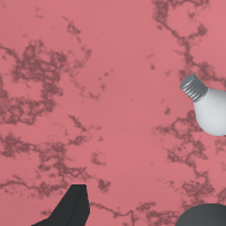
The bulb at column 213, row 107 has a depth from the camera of 209 mm.
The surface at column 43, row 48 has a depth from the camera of 245 mm.
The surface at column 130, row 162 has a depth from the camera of 275 mm.
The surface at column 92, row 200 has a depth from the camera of 301 mm.
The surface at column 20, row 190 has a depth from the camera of 310 mm.
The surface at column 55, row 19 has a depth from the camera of 233 mm.
